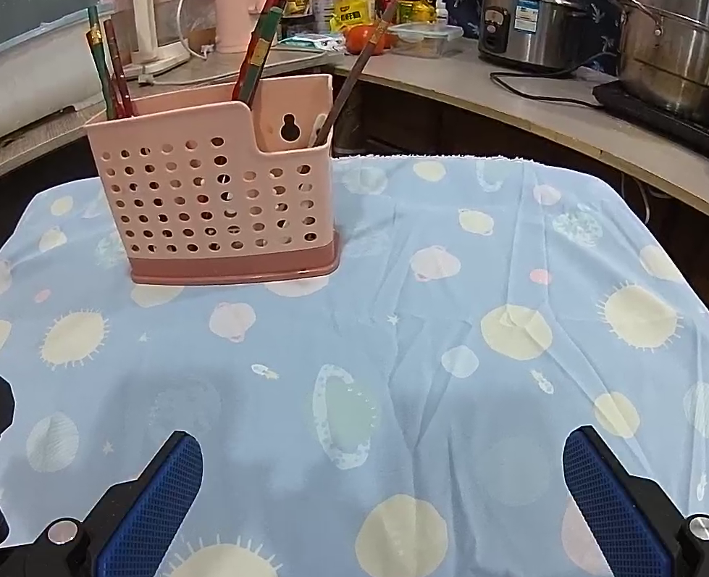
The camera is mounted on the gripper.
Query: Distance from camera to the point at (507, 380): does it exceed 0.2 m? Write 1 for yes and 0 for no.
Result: 1
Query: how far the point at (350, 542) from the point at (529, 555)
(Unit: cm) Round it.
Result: I'd say 9 cm.
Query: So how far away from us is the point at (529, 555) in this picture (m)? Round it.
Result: Around 0.18 m.
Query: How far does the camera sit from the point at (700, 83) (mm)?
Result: Close to 521 mm.
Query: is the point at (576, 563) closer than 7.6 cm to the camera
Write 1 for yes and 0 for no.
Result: 0
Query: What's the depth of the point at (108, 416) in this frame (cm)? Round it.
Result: Maybe 26 cm.
